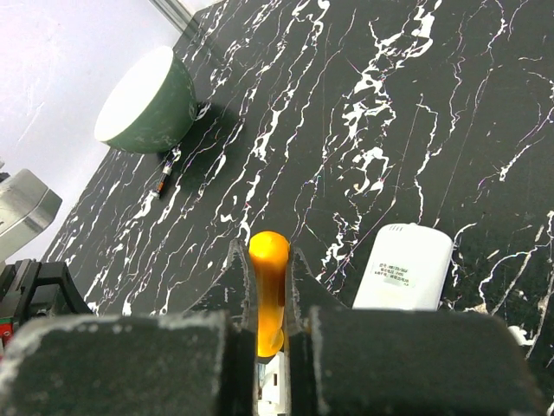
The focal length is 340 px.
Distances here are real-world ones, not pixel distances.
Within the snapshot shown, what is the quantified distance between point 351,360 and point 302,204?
0.825ft

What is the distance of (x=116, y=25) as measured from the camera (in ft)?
2.056

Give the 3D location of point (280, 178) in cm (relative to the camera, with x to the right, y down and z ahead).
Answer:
(0.0, -3.1, 31.6)

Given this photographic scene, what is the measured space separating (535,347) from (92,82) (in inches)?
28.24

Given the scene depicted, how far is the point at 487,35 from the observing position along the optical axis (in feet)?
0.833

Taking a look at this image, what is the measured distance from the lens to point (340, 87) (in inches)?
12.78

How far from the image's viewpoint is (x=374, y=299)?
0.193 metres

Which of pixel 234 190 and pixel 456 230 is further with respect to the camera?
pixel 234 190

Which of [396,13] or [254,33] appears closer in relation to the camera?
[396,13]

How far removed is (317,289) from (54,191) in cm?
65.1

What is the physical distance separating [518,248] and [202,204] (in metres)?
0.284

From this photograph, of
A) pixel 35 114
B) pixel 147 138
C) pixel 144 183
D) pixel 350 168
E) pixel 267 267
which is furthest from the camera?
pixel 35 114

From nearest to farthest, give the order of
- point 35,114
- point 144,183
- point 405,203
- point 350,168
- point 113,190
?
point 405,203 → point 350,168 → point 144,183 → point 113,190 → point 35,114

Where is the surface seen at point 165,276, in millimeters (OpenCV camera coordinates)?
(-118, 67, 348)

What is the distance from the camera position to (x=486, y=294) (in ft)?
0.589

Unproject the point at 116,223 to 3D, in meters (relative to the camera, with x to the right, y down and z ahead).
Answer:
(-0.227, 0.016, 0.466)

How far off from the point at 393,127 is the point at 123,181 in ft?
1.355

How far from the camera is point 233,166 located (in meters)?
0.367

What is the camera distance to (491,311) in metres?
0.175

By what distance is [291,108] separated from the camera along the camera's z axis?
35.4 cm

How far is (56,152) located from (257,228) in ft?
1.594

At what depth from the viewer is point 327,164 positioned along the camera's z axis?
0.947ft

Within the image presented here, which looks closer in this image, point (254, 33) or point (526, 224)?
point (526, 224)
